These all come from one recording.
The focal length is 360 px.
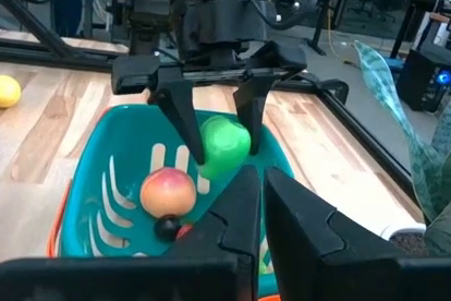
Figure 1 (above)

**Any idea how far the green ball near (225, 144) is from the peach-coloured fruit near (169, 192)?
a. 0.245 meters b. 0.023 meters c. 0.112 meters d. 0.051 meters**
c.

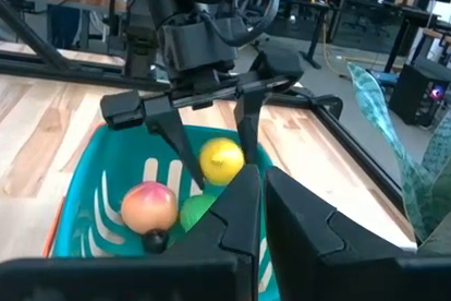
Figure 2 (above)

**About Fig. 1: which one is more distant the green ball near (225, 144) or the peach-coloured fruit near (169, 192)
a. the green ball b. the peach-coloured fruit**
b.

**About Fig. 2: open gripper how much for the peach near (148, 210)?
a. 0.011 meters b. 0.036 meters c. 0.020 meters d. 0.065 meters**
d.

